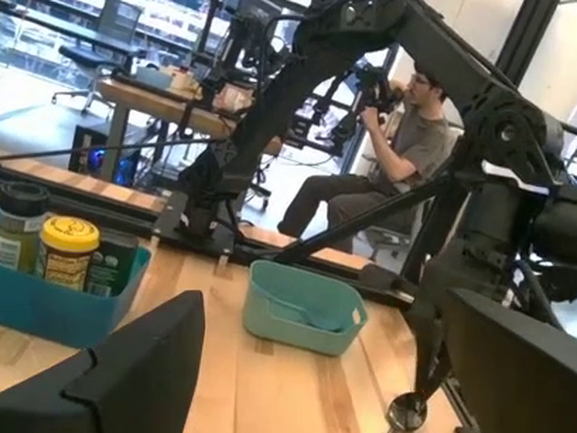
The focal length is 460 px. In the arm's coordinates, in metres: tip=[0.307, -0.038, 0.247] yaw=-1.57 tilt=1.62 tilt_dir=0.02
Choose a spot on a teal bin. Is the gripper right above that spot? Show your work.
Teal bin: at (20, 290)
Where the gripper would land: below the picture
Gap right in the picture ~ -0.204 m
Gap up in the picture ~ 0.280 m
Picture right, in the arm's axes = (cos(yaw), sin(yaw)) = (cos(-1.57), sin(-1.57)) = (0.001, -1.000)
Picture up, in the arm's axes = (-sin(yaw), cos(yaw)) = (1.000, 0.001)
Move = gap right * picture right + gap up * picture up = -0.204 * (0.001, -1.000) + 0.280 * (1.000, 0.001) = (0.280, 0.204) m
Target = tip + move = (0.307, -0.038) + (0.280, 0.204) = (0.587, 0.166) m
Distance to move = sqrt(0.280**2 + 0.204**2) = 0.346 m
Lined up (within 0.02 m)? 0.346 >= 0.02, so no
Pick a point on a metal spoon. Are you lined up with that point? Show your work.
Metal spoon: at (402, 423)
Where the gripper would land: below the picture
Gap right in the picture ~ 0.199 m
Gap up in the picture ~ 0.313 m
Picture right, in the arm's axes = (cos(yaw), sin(yaw)) = (cos(-1.57), sin(-1.57)) = (0.001, -1.000)
Picture up, in the arm's axes = (-sin(yaw), cos(yaw)) = (1.000, 0.001)
Move = gap right * picture right + gap up * picture up = 0.199 * (0.001, -1.000) + 0.313 * (1.000, 0.001) = (0.313, -0.199) m
Target = tip + move = (0.307, -0.038) + (0.313, -0.199) = (0.620, -0.237) m
Distance to move = sqrt(0.313**2 + (-0.199)**2) = 0.371 m
Lined up (within 0.02 m)? 0.371 >= 0.02, so no
